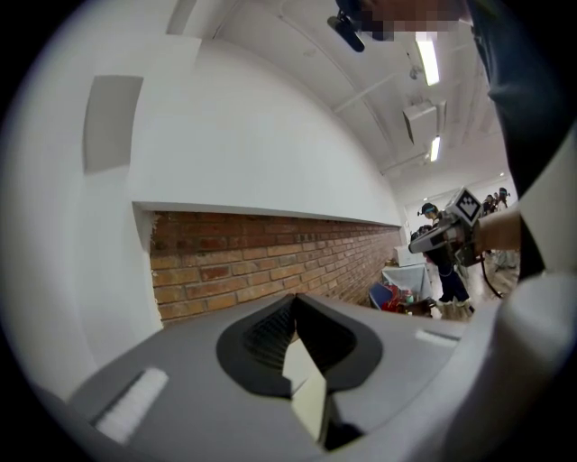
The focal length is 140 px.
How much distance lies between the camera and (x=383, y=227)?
2333mm

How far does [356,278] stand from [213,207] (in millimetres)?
1299

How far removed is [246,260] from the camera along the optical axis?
1.884 ft

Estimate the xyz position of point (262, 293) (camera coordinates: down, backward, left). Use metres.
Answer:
(0.296, -0.583, 0.128)

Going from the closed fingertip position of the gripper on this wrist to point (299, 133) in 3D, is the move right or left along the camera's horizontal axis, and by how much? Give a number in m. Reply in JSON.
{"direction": "right", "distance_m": 0.054}

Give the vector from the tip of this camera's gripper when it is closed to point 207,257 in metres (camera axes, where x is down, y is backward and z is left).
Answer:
(0.056, -0.363, 0.329)

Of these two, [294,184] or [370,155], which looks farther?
[370,155]

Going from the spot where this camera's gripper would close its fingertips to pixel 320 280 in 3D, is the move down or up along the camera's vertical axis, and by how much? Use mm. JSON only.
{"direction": "down", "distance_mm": 282}

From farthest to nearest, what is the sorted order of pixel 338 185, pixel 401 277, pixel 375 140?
pixel 375 140
pixel 401 277
pixel 338 185

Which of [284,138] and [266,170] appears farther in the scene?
[284,138]

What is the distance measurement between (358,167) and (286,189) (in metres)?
1.443

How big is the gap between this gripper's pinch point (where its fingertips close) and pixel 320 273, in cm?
81.4

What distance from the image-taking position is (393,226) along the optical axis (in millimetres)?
2912

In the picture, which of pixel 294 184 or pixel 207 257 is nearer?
pixel 207 257

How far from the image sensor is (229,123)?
464mm

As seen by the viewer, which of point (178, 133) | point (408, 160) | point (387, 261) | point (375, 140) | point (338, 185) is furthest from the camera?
point (408, 160)

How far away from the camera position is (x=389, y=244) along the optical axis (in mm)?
2391

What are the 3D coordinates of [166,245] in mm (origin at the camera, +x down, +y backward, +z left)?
(59, -382, 443)

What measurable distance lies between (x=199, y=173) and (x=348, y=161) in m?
1.440

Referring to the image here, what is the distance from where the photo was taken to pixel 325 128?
3.763 ft

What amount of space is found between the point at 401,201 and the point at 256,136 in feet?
18.085

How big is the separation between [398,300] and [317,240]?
0.909m

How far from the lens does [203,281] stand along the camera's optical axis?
0.440m

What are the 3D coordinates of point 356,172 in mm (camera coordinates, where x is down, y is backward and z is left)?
(-663, -1429, -771)

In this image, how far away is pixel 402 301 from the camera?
2.818 feet

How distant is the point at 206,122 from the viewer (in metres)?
0.397

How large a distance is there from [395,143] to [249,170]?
3.823m
